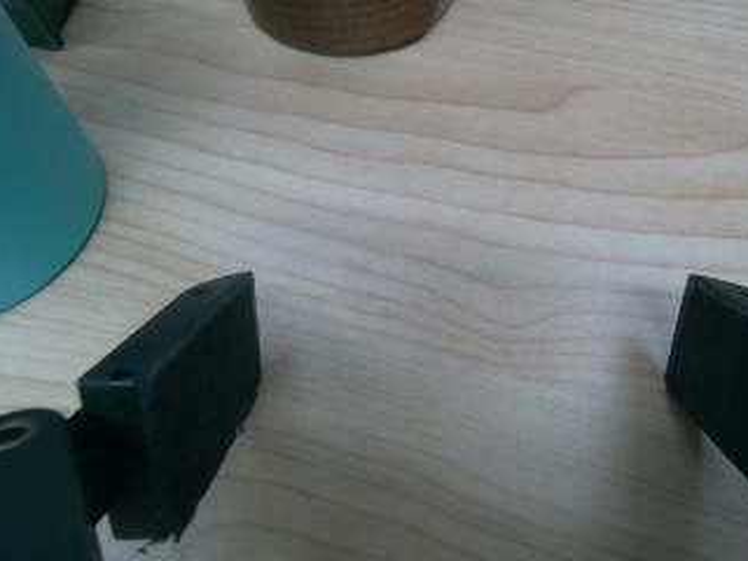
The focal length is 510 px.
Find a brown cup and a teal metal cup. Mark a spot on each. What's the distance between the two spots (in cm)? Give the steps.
Brown cup: at (321, 26), depth ~ 13.7 cm
Teal metal cup: at (12, 181), depth ~ 9.6 cm
Difference across the image ~ 7.1 cm
Depth difference = 13.7 - 9.6 = 4.1 cm
Straight-line distance = sqrt(difference across the image**2 + depth difference**2) = sqrt(7.1**2 + 4.1**2) = 8.2 cm
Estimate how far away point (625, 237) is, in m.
0.116
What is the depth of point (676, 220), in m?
0.118
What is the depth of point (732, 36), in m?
0.148
